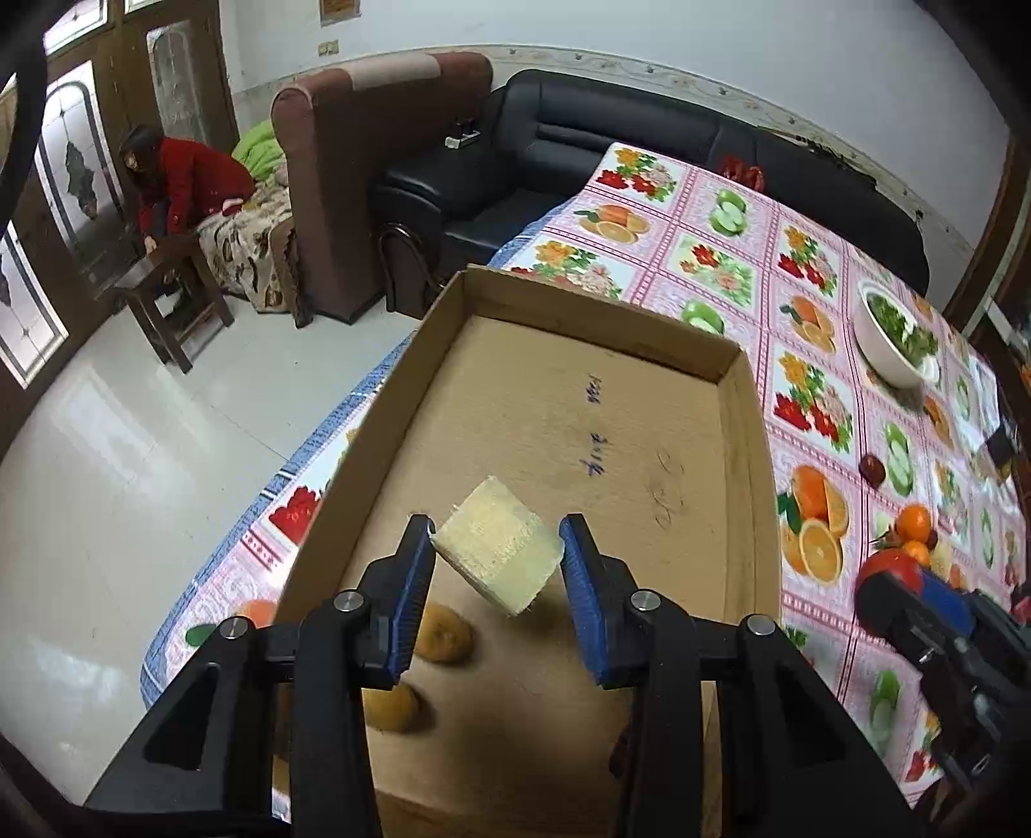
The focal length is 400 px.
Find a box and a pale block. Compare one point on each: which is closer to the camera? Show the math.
Box: at (580, 413), depth ≈ 23.5 cm
Pale block: at (497, 555), depth ≈ 10.4 cm
Compare the depths: 10.4 < 23.5
Answer: pale block
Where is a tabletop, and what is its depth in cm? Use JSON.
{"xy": [722, 271], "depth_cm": 35.4}
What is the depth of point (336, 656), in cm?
6.2
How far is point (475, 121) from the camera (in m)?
1.283
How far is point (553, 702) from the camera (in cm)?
14.3
